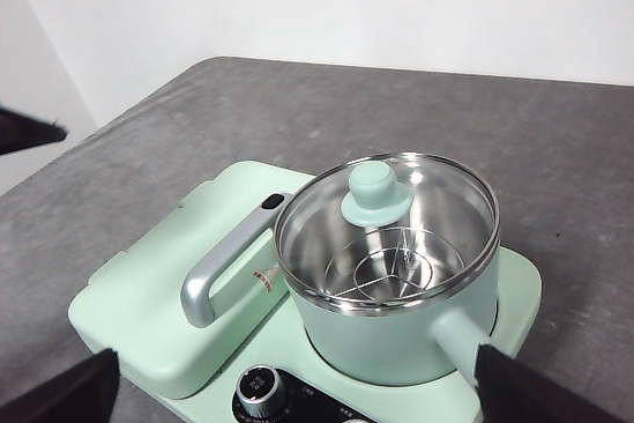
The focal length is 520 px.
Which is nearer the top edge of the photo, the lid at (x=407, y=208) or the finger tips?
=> the lid at (x=407, y=208)
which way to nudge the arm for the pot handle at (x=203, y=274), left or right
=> left
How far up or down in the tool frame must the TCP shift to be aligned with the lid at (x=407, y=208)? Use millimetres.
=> 34mm down
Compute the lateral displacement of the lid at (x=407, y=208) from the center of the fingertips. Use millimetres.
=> 72mm to the right
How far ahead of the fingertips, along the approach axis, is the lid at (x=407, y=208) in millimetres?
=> approximately 224mm
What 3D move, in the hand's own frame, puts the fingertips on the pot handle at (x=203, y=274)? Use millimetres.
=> 73mm to the left / 100mm down / 262mm forward
